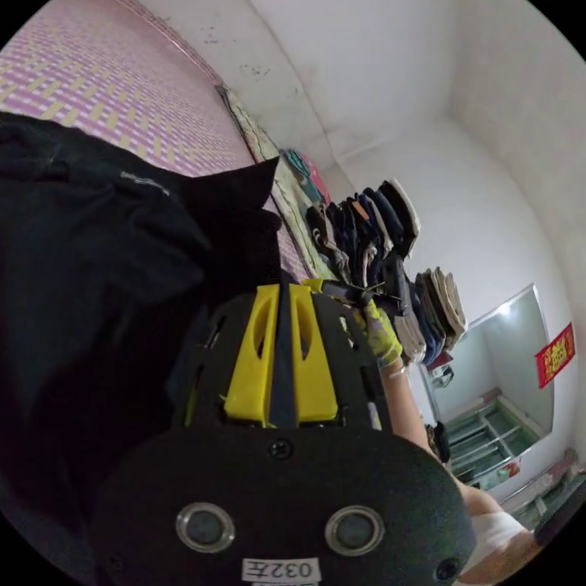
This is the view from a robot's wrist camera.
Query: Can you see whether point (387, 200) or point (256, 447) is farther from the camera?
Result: My answer is point (387, 200).
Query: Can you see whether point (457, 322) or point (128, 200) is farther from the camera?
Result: My answer is point (457, 322).
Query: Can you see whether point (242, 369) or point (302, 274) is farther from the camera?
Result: My answer is point (302, 274).
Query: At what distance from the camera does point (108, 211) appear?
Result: It's roughly 4.8 inches from the lens.
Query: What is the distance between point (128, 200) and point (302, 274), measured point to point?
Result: roughly 19.5 inches
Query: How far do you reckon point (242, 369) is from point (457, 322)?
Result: I get 29.0 inches.
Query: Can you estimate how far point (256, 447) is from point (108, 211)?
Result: Around 7.5 inches, point to point.
